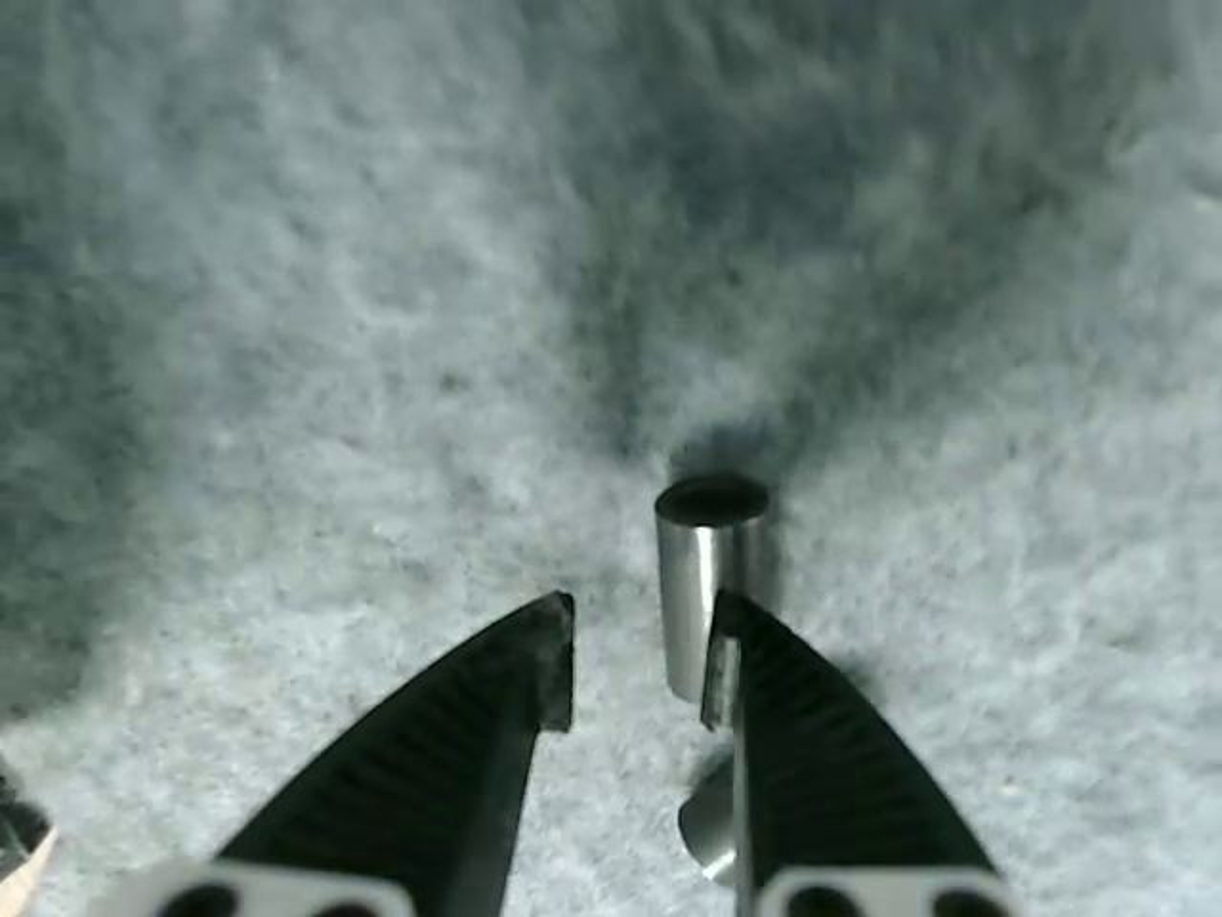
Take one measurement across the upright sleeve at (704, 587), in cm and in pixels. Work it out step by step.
Physical size ≈ 1.9 cm
Edges: (662, 591), (772, 583)
Size in the image = sqrt((772 - 662)^2 + (591 - 583)^2) = 110 px
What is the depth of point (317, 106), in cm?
11.5
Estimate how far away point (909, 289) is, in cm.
12.9
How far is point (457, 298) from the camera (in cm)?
12.6
